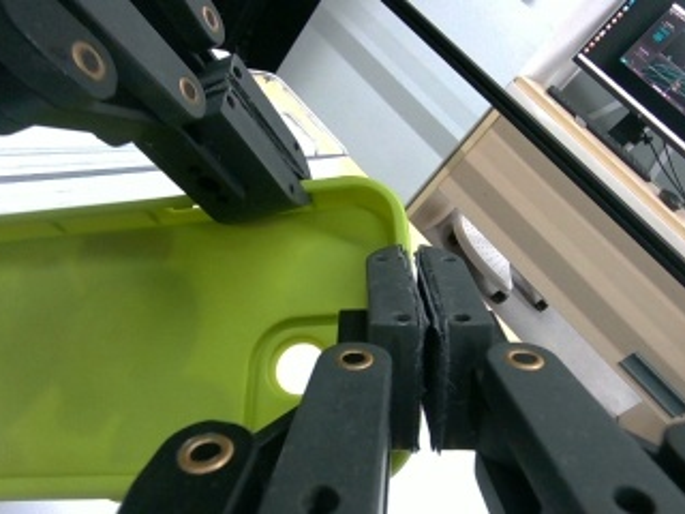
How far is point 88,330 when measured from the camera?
0.383ft

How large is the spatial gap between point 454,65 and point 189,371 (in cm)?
115.4

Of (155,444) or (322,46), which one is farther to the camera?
(322,46)

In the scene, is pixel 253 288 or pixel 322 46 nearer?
pixel 253 288

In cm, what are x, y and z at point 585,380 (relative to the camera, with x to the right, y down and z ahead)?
(104.0, 52.7, 191.9)

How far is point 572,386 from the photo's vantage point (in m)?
0.060

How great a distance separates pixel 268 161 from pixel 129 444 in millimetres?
72

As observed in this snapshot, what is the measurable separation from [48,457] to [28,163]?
233 mm

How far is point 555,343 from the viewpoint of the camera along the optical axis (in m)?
1.992

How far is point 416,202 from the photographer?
1590mm

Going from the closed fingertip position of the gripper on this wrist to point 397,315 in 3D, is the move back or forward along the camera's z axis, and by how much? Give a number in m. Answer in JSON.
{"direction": "back", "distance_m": 0.035}

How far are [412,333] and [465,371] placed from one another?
11 millimetres

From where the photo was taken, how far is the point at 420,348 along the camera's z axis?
2.89 inches

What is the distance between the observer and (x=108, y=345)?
0.114 m

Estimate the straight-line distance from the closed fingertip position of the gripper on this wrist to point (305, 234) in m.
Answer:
0.029

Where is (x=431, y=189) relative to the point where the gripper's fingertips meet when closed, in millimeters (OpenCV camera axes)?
(288, -237, 1448)

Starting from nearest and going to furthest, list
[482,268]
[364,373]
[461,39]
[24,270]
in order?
[364,373] → [24,270] → [461,39] → [482,268]

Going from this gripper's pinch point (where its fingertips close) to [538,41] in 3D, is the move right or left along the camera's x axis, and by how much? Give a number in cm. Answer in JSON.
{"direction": "right", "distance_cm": 53.2}

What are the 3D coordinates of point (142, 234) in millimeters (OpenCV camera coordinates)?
(-54, -6, 128)

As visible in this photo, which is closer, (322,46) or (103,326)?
(103,326)

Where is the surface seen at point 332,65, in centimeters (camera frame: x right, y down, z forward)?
(-3.0, -66.9, 162.5)

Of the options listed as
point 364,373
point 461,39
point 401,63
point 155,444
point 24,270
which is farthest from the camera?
point 401,63

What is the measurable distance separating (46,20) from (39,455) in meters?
0.090

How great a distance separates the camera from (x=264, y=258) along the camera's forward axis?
117mm

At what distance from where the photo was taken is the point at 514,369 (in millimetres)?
65

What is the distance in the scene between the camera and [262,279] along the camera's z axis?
4.49 inches
